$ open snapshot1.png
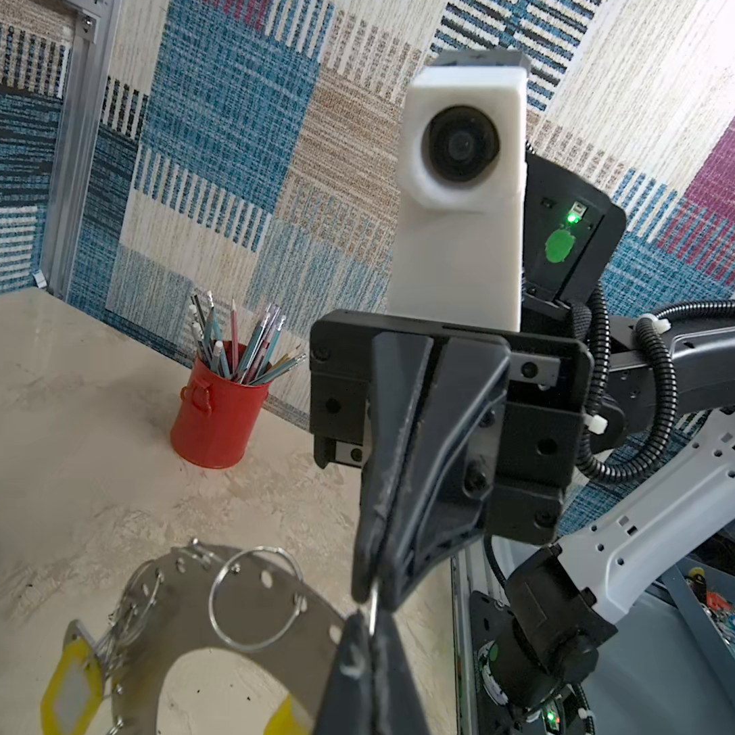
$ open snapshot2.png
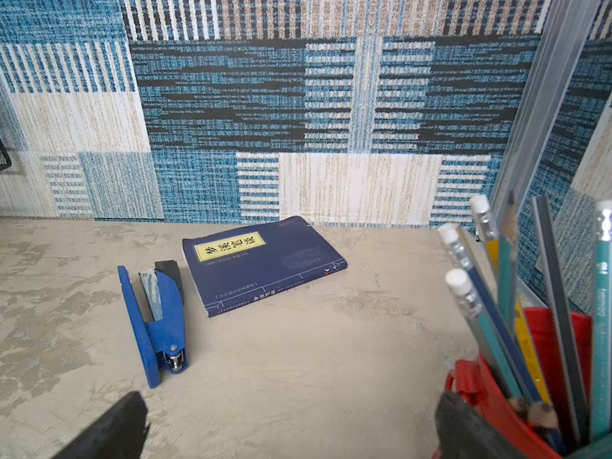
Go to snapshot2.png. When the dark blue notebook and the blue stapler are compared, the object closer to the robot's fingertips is the blue stapler.
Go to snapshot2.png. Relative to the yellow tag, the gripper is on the right.
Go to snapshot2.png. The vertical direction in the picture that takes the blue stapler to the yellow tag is up.
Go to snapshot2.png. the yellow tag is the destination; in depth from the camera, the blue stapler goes farther
